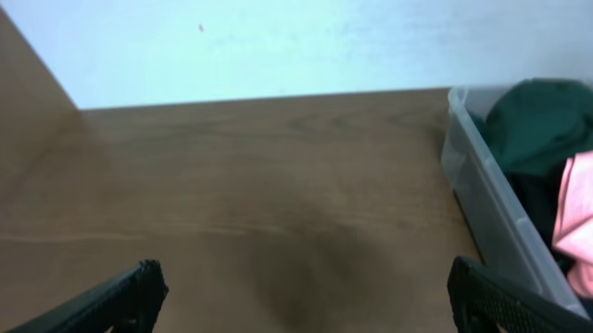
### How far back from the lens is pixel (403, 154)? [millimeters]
543 mm

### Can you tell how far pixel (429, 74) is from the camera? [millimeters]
653 mm

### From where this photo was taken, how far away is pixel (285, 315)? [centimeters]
37.2 cm

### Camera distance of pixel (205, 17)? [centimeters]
56.2 cm

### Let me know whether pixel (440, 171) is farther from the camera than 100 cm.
no

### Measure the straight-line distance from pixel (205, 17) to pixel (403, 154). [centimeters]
44.8 cm

